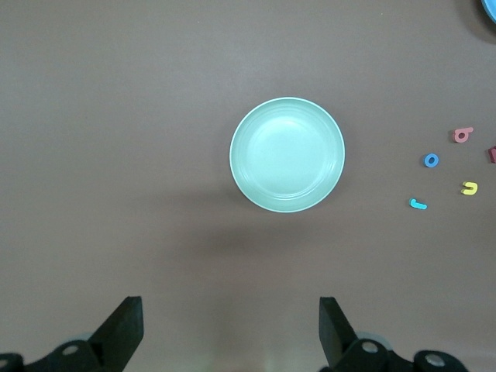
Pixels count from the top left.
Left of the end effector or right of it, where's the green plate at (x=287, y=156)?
right
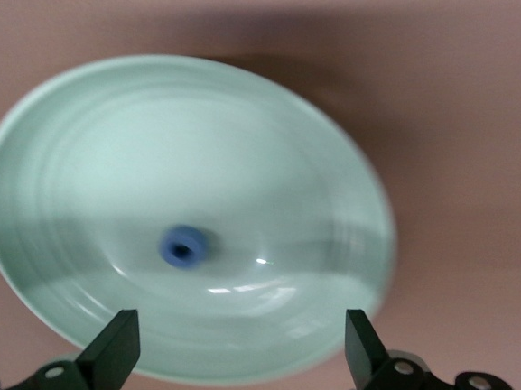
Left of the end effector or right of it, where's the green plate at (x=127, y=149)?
left
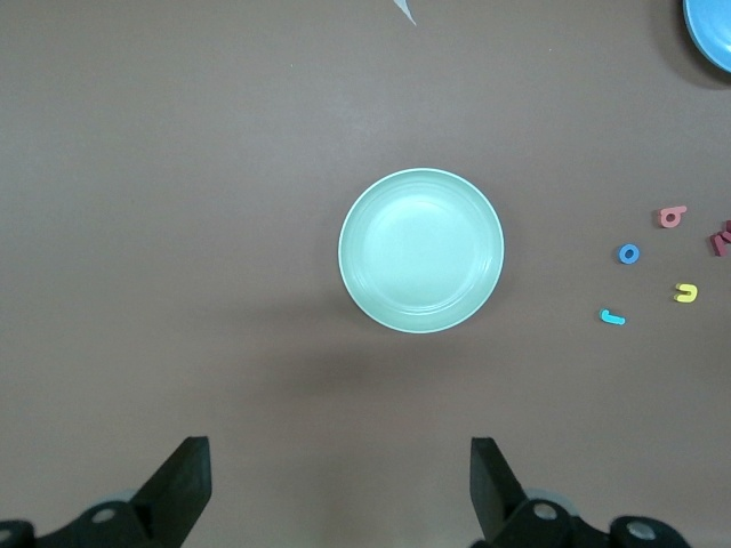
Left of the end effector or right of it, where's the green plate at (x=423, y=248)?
right
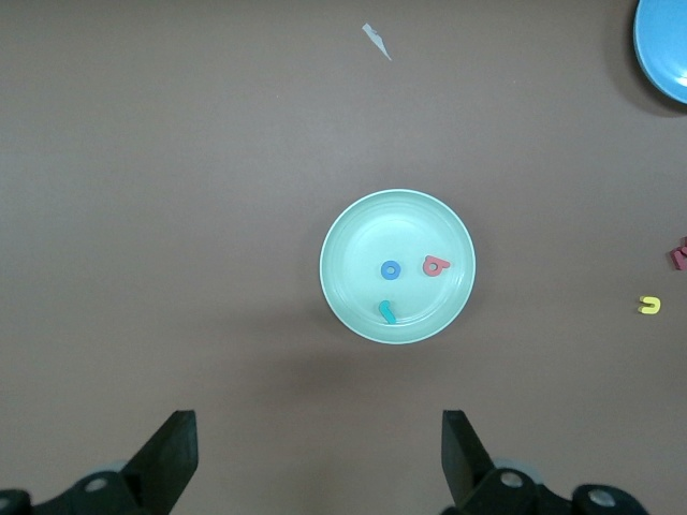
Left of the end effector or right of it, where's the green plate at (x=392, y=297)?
right
